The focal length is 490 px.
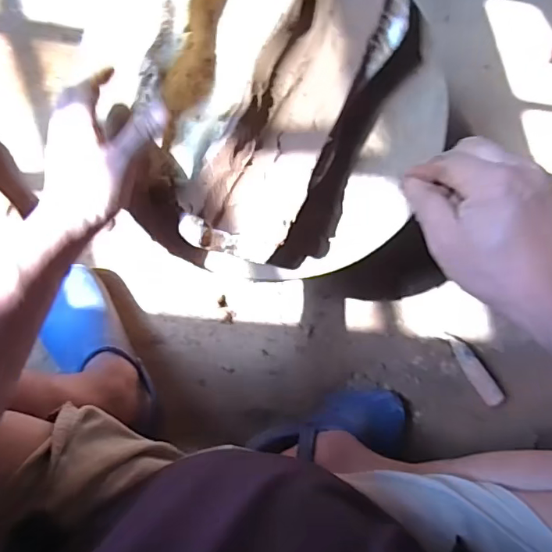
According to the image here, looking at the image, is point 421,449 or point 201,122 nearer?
point 201,122

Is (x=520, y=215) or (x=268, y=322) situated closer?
(x=520, y=215)

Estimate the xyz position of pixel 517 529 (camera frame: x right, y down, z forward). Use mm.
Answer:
(200, 212, 437)

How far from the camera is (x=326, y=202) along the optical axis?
1.754 feet

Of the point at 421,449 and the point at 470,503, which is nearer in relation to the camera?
the point at 470,503

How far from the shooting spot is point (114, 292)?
74.5 cm

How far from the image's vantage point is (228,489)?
0.347 metres

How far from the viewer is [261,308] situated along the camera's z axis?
808 mm

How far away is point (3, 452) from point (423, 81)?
554 millimetres

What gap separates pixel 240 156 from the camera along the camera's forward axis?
461mm

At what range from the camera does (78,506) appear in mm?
381

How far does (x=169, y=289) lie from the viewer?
800 millimetres

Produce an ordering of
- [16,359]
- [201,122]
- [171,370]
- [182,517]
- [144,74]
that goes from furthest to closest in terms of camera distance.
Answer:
[171,370], [201,122], [144,74], [16,359], [182,517]

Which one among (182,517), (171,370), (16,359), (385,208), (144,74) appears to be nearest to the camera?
(182,517)

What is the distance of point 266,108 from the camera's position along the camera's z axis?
0.486 m

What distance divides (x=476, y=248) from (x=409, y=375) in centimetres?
56.0

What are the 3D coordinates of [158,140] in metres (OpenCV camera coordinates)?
(-0.111, -0.128, 0.456)

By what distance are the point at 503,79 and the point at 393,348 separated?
0.524 m

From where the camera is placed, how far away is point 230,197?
1.521 feet

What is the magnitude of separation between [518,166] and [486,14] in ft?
2.412

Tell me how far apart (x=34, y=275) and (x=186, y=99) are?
0.239m

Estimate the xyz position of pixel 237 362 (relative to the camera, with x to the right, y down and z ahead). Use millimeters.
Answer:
(-63, 138, 792)

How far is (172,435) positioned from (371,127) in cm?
54.1
